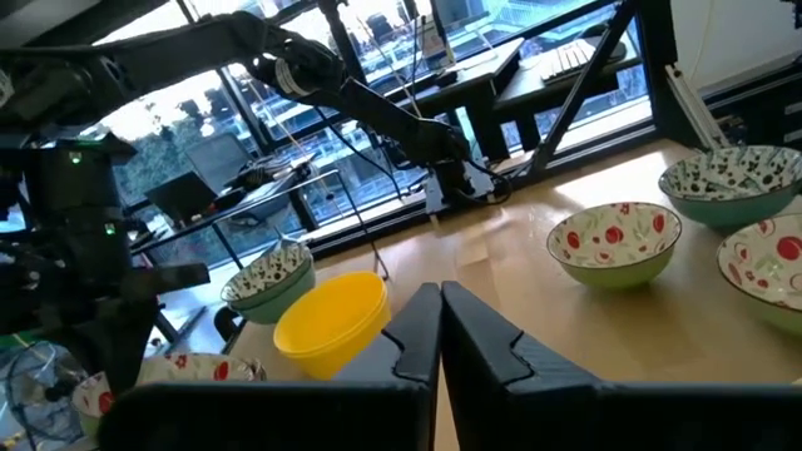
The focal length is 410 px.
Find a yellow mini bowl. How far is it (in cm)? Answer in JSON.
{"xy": [335, 320], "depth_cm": 43.5}
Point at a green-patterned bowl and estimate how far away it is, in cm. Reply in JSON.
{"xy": [761, 249], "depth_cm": 32.3}
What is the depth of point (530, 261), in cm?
50.6
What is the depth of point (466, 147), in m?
0.693
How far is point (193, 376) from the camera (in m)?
0.365
